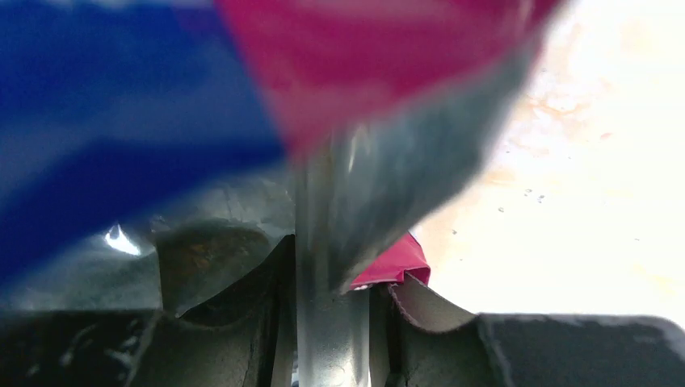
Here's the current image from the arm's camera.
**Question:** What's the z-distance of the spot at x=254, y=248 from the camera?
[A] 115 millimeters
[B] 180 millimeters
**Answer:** B

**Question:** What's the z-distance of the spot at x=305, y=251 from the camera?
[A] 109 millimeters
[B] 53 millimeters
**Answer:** A

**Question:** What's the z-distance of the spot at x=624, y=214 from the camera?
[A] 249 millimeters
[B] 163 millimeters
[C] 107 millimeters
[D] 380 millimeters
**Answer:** B

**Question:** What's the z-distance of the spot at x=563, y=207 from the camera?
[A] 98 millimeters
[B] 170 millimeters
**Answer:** B

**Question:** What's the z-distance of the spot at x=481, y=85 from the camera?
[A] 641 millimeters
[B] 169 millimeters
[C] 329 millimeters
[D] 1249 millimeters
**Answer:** B

